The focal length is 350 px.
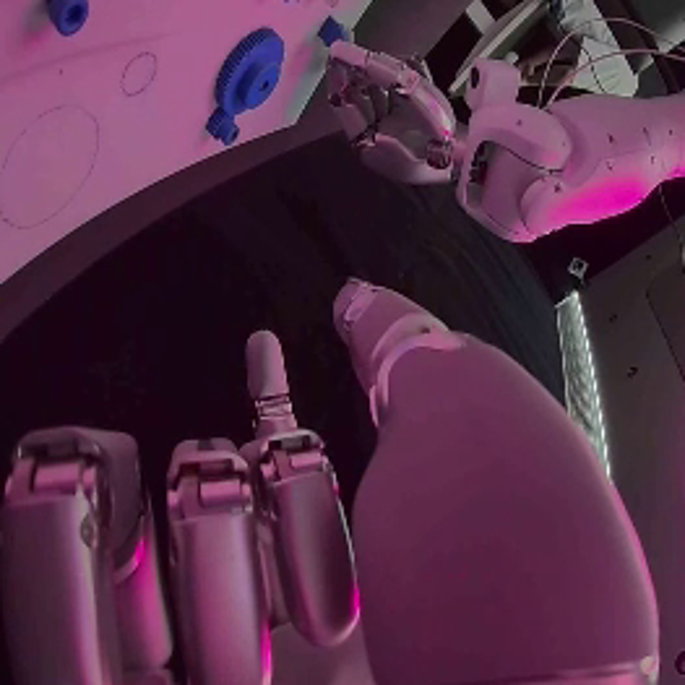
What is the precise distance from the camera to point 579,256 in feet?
7.73

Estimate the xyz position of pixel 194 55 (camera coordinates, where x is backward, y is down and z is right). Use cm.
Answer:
(-18.6, -14.5, -9.3)

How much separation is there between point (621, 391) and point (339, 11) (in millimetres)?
2035

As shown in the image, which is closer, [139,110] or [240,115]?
[139,110]

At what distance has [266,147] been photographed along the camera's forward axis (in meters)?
0.42

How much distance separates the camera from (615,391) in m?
1.58

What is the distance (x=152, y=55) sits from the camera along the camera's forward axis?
15.8 cm

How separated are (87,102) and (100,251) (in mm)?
141

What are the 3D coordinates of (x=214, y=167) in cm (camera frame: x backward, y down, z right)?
(-34.4, -14.8, -13.3)

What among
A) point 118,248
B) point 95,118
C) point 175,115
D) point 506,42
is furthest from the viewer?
point 506,42

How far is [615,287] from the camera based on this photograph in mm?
2066

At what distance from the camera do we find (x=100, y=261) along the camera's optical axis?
26.5cm

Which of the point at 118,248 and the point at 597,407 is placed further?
the point at 597,407

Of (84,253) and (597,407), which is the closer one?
(84,253)

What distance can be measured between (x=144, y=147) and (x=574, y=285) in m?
2.98

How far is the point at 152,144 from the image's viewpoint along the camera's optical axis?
21.4cm

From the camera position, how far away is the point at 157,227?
31.8 centimetres

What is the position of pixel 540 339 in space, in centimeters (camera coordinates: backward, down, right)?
(-210.8, -4.5, 130.9)

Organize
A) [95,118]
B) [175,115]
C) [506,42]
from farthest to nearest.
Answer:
[506,42], [175,115], [95,118]

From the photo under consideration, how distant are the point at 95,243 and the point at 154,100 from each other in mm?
111

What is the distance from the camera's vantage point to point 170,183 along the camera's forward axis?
0.966 feet

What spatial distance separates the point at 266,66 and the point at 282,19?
3.5cm
